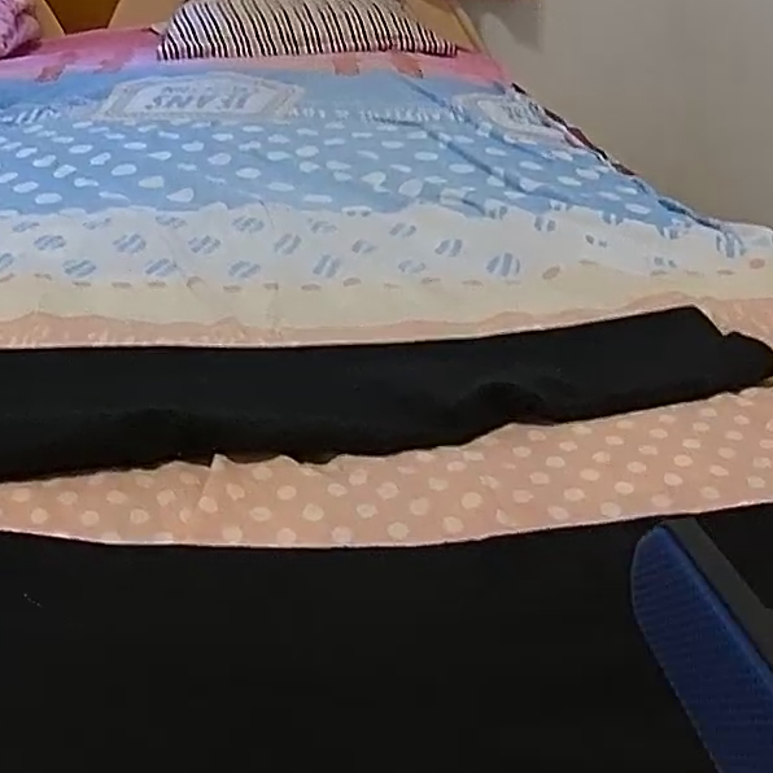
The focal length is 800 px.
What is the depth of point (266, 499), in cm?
38.0
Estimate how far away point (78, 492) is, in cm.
38.7
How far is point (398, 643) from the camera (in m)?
0.28
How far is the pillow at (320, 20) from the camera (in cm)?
171.9
